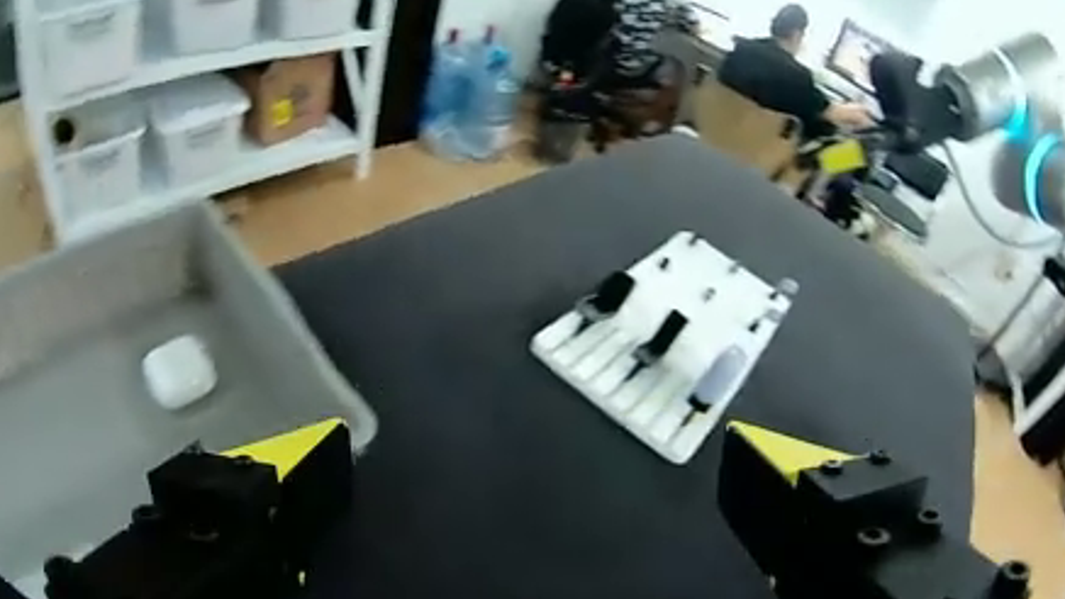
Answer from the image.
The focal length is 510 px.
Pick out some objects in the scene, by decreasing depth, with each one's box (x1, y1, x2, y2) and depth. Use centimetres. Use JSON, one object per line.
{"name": "computer monitor", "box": [826, 19, 897, 95], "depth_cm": 223.7}
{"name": "white metal shelf", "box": [66, 117, 363, 239], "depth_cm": 175.7}
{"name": "office chair", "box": [692, 78, 802, 180], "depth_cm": 172.7}
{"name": "cardboard box", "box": [236, 54, 336, 146], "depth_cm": 158.1}
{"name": "white storage bin", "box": [149, 73, 251, 185], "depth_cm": 123.2}
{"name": "white metal shelf", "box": [39, 29, 378, 112], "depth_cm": 104.0}
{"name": "white object", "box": [531, 231, 792, 465], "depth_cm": 51.8}
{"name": "black handled tool", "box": [558, 273, 636, 348], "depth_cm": 44.6}
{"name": "black handled tool", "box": [621, 309, 690, 385], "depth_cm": 42.2}
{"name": "black handled tool", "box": [675, 346, 748, 433], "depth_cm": 36.5}
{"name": "white object", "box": [141, 334, 217, 412], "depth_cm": 27.8}

